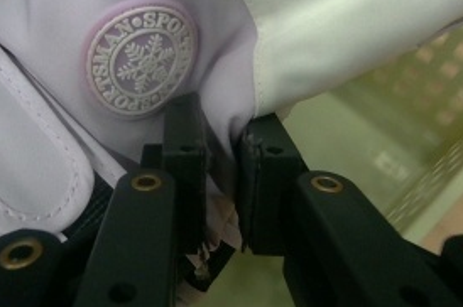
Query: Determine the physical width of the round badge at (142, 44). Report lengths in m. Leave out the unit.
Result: 0.027
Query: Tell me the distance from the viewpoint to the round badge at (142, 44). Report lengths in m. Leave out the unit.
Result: 0.082
